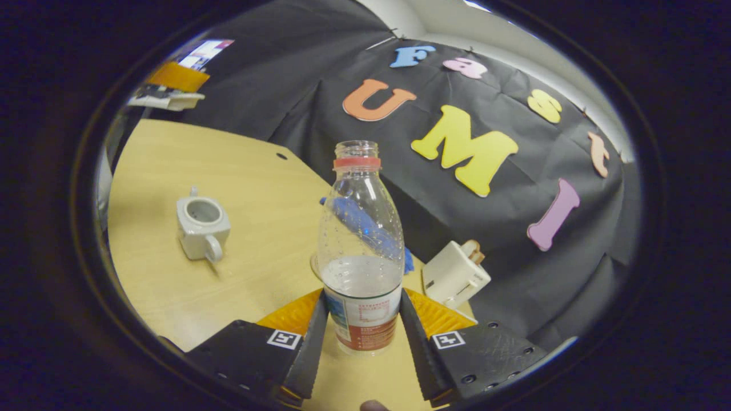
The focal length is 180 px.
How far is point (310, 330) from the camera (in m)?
0.077
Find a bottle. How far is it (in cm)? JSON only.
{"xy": [361, 233], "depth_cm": 10.4}
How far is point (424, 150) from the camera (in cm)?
64.9
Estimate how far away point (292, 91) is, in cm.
74.0
